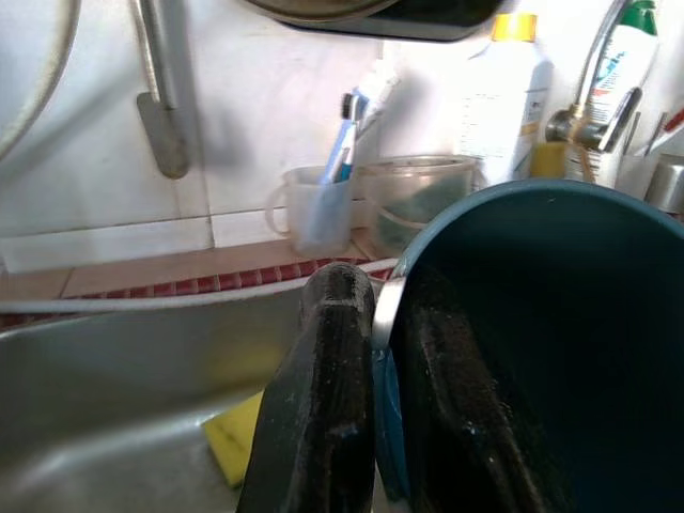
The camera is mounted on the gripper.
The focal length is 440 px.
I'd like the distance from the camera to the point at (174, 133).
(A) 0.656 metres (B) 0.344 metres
B
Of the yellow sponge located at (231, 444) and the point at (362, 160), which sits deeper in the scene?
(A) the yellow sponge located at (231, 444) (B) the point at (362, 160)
B
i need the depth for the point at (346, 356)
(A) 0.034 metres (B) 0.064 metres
B
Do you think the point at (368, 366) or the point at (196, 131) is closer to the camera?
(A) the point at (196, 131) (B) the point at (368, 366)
B
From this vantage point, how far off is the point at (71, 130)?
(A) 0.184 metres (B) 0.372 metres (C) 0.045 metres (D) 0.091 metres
B
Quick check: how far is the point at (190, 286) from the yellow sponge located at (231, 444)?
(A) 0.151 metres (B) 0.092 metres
A
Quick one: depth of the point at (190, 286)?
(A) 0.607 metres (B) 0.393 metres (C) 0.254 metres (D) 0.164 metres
B
